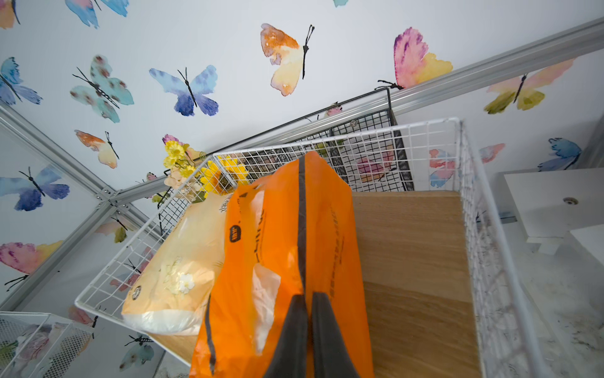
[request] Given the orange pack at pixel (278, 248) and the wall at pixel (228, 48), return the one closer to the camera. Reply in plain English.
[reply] Pretty sure it's the orange pack.
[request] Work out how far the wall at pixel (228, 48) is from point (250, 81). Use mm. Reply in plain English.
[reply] I get 60mm.
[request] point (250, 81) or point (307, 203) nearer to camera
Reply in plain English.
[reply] Point (307, 203) is closest.
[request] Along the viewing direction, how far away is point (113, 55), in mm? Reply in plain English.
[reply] Approximately 407mm.
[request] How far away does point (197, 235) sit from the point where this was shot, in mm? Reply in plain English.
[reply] Depth: 195mm.
